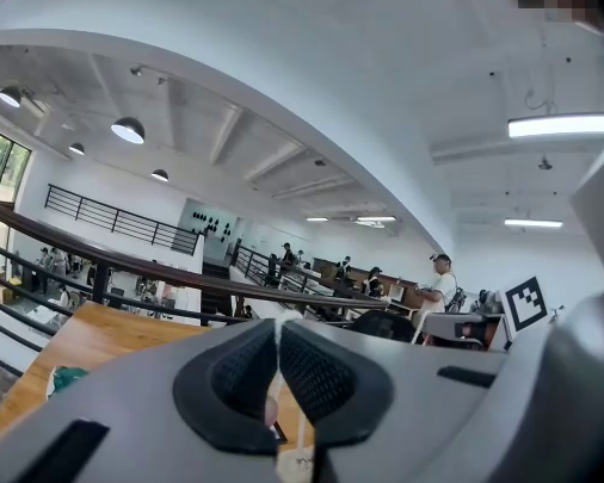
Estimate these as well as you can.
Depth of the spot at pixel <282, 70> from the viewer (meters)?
Somewhere near 0.959 m.
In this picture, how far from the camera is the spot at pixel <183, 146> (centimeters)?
The depth is 436.4 cm.
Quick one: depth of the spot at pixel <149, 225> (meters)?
4.547 m.
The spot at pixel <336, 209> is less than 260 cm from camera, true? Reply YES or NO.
NO
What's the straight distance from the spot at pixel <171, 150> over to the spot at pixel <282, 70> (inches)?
About 220.4 in, straight-line.
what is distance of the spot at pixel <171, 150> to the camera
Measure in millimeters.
I'd say 4449 mm.
